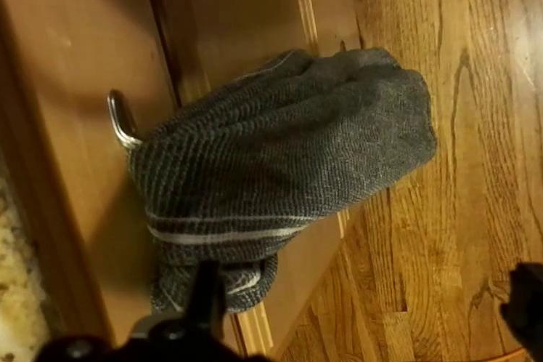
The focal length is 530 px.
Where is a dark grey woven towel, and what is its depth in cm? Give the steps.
Position in the image: (309, 133)
Endpoints: (208, 96), (312, 221)
Size in the image = sqrt((312 - 208)**2 + (221 - 96)**2) = 163 px
Actual size ~ 10.3 cm
Distance from the camera = focal length * actual size / size in the image = 530 * 10.3 / 163 = 33.5 cm
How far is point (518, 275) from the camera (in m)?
0.157
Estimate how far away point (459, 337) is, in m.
1.089
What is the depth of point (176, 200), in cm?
25.4
